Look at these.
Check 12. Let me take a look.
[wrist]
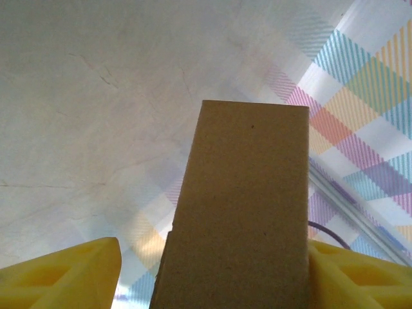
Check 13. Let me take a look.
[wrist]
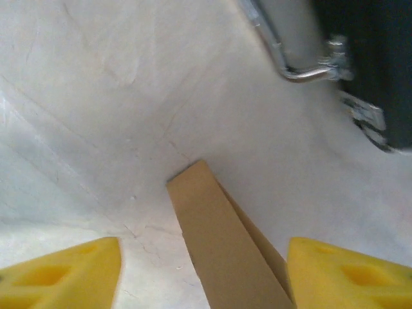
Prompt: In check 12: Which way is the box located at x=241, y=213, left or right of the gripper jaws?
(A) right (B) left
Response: A

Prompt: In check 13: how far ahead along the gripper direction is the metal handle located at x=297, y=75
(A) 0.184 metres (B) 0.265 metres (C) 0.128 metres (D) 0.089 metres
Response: C

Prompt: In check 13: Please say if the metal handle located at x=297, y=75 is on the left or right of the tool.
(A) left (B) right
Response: B

